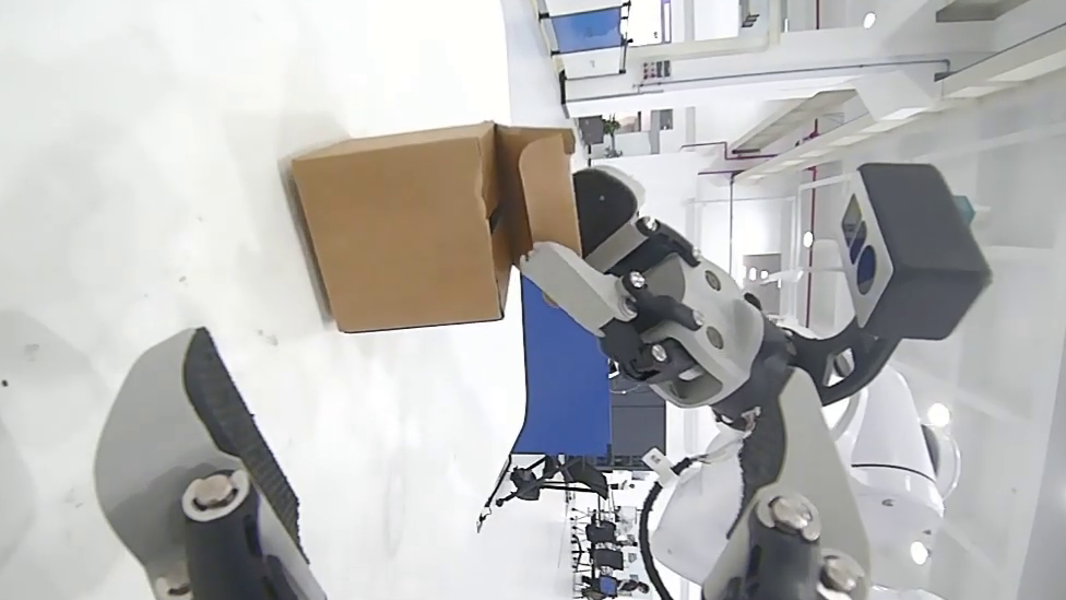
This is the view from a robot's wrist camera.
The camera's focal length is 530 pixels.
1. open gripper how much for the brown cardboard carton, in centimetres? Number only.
11.8
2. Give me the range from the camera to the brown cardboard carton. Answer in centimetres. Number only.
22.8
